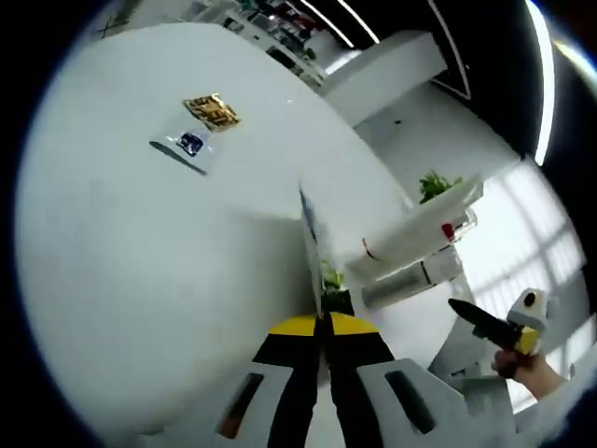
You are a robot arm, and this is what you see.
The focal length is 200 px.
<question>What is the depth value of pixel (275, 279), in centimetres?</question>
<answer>Around 14 centimetres.</answer>
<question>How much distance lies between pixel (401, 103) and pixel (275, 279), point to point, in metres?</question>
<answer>Straight line: 3.80 metres.</answer>
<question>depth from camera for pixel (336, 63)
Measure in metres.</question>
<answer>Approximately 3.65 metres.</answer>
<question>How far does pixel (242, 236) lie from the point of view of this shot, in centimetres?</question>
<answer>Somewhere near 14 centimetres.</answer>
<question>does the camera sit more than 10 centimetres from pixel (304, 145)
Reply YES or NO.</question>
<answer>YES.</answer>
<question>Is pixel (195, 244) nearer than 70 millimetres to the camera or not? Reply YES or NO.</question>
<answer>NO.</answer>
